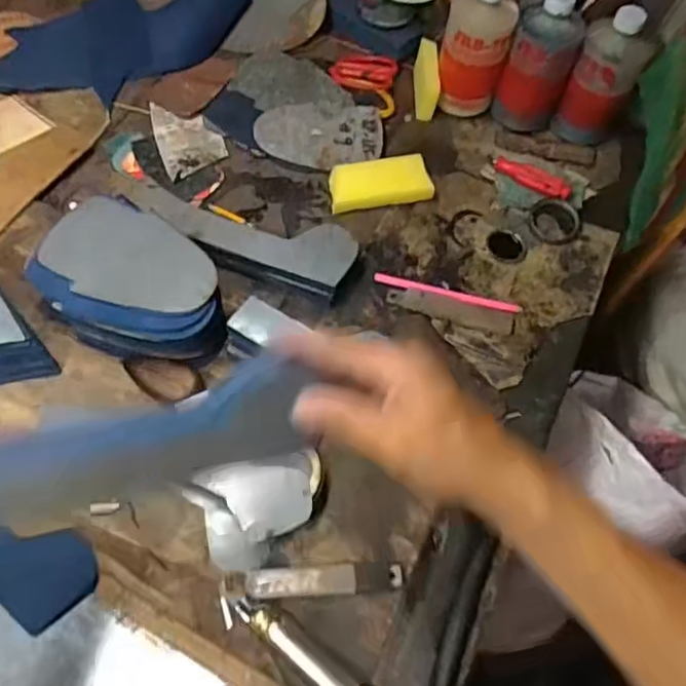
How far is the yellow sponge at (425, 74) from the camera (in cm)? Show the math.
Edge pixels: (425, 37), (425, 121)
True size ≈ 10.3 cm
Apparent size = 121 − 37 = 84 px
Focal length ≈ 630 px
Distance from the camera = focal length × true size ÷ apparent size = 630 × 10.3 ÷ 84 = 77.2 cm
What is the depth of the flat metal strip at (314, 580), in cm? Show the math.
Edge pixels: (244, 586), (403, 575)
True size ≈ 12.4 cm
Apparent size = √((403 − 244)² + (586 − 575)²) = 159 px
Distance from the camera = focal length × true size ÷ apparent size = 630 × 12.4 ÷ 159 = 49.1 cm
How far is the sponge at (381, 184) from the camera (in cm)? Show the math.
Edge pixels: (329, 190), (429, 176)
True size ≈ 11.5 cm
Apparent size = √((429 − 329)² + (190 − 176)²) = 101 px
Distance from the camera = focal length × true size ÷ apparent size = 630 × 11.5 ÷ 101 = 71.7 cm
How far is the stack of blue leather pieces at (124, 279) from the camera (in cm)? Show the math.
Edge pixels: (25, 276), (218, 276)
True size ≈ 17.3 cm
Apparent size = 218 − 25 = 193 px
Distance from the camera = focal length × true size ÷ apparent size = 630 × 17.3 ÷ 193 = 56.5 cm
